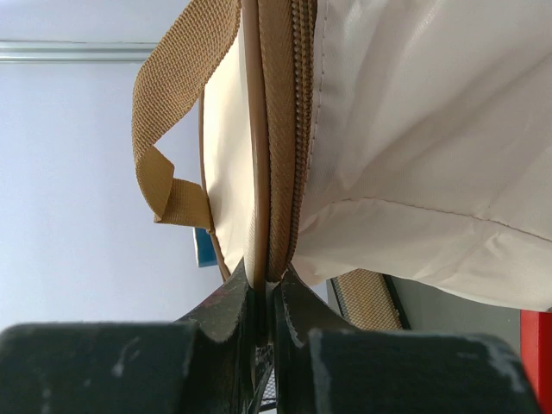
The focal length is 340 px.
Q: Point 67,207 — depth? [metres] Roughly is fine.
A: 0.69 metres
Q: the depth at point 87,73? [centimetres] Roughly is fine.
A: 69 centimetres
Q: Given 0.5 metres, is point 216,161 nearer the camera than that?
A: Yes
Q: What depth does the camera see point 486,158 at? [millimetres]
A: 145 millimetres
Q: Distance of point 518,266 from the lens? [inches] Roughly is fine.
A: 6 inches
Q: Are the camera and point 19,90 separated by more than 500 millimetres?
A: Yes
